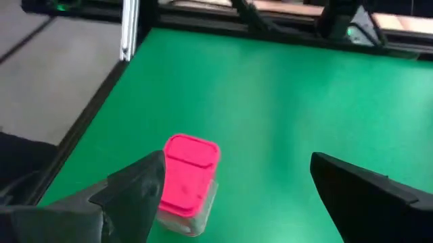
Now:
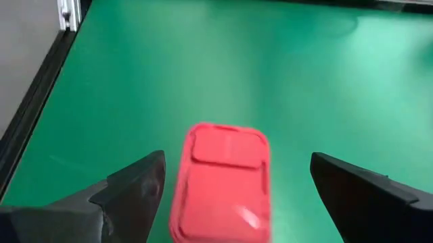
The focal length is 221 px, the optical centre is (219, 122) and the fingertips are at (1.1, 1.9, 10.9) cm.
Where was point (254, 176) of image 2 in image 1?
[202, 172]
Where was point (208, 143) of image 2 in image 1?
[179, 147]
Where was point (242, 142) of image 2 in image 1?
[200, 149]
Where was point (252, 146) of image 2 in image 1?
[206, 153]
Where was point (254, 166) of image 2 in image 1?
[202, 165]
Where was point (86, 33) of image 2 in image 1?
[137, 62]
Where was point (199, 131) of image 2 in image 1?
[175, 139]
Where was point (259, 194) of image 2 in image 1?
[201, 183]
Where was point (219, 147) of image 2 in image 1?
[185, 150]
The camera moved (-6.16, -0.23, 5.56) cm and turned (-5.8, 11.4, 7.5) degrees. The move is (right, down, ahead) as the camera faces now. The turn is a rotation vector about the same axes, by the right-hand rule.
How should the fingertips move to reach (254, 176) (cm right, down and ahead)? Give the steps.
In image 1: (202, 172)
Lens distortion: small
Without the rotation = (202, 172) rotated by (5.8, -11.4, -7.5) degrees = (163, 155)
Shift in x = 163 - 254 = -91 px
Pixels from centre = 163 - 219 = -56 px
Depth = (focal length · move right - pixels from centre · move ahead) / shift = (221 · (-6.16) - (-56) · 5.56) / (-91) = (-1361.36 - (-311.36)) / (-91) = -1050 / (-91) = 11.5 cm
Right of the camera = (x - centre x) · depth / focal length = (254 - 219) · 11.5 / 221 = 1.8 cm
Down from the camera = (y - centre y) · depth / focal length = (176 - 122) · 11.5 / 221 = 2.8 cm
From the fingertips = (right, down, depth) - fingertips = (1.8, 2.8, 11.5) - (1.1, 1.9, 10.9) = (0.7, 0.9, 0.6) cm
Between the fingers? maybe
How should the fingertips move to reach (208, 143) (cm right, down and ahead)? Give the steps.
In image 1: (179, 147)
Lens distortion: small
Without the rotation = (179, 147) rotated by (5.8, -11.4, -7.5) degrees = (134, 134)
Shift in x = 134 - 208 = -74 px
Pixels from centre = 134 - 219 = -85 px
Depth = (focal length · move right - pixels from centre · move ahead) / shift = (221 · (-6.16) - (-85) · 5.56) / (-74) = (-1361.36 - (-472.6)) / (-74) = -888.76 / (-74) = 12.0 cm
Right of the camera = (x - centre x) · depth / focal length = (208 - 219) · 12.0 / 221 = -0.6 cm
Down from the camera = (y - centre y) · depth / focal length = (143 - 122) · 12.0 / 221 = 1.1 cm
From the fingertips = (right, down, depth) - fingertips = (-0.6, 1.1, 12.0) - (1.1, 1.9, 10.9) = (-1.7, -0.8, 1.1) cm
Between the fingers? maybe
